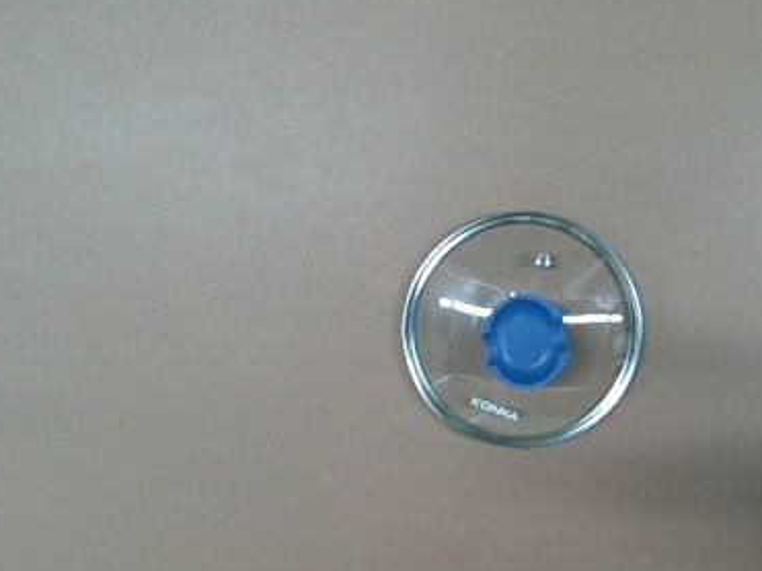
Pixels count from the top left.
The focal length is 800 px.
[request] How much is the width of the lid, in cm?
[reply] 17.3 centimetres.
